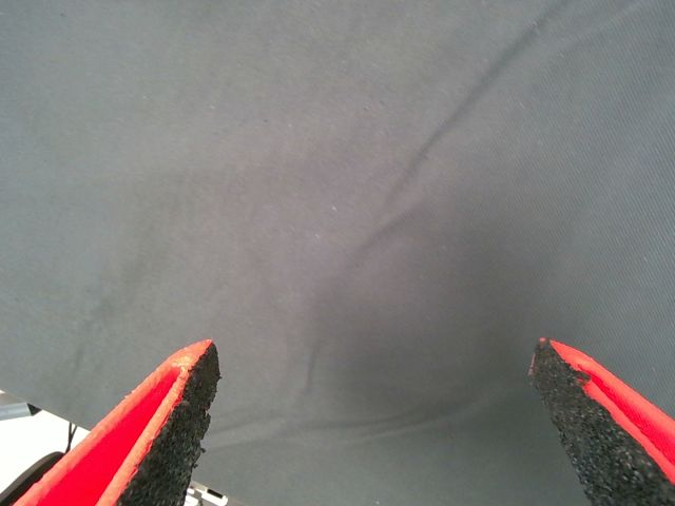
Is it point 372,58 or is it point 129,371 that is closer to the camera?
point 372,58

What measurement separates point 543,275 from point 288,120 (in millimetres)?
131

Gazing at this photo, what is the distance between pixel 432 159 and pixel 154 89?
0.127 meters

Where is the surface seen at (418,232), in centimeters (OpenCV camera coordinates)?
(3.5, -1.3, 18.1)

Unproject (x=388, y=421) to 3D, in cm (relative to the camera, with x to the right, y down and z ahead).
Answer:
(2.4, 8.0, 20.1)

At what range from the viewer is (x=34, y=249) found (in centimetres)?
20.3

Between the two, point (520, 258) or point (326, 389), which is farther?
point (326, 389)

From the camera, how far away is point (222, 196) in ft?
0.614

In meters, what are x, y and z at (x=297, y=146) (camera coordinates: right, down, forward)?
(-0.019, -0.050, 0.179)

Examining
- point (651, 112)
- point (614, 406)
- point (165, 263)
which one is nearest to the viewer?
point (614, 406)

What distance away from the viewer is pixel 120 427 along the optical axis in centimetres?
6.7

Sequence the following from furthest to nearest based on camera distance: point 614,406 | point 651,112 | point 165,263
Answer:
point 165,263 > point 651,112 > point 614,406

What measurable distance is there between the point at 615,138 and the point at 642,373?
10.5 centimetres

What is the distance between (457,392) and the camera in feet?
0.635

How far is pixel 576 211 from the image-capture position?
0.171 metres

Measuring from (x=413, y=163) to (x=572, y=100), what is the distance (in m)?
0.067

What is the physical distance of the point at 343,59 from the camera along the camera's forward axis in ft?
0.554

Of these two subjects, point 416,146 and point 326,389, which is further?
point 326,389

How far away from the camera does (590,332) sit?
0.592 feet

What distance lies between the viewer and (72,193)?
19.5cm

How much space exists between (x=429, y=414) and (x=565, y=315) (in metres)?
0.078

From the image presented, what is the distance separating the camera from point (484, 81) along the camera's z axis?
0.165 meters

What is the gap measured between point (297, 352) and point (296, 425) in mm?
40
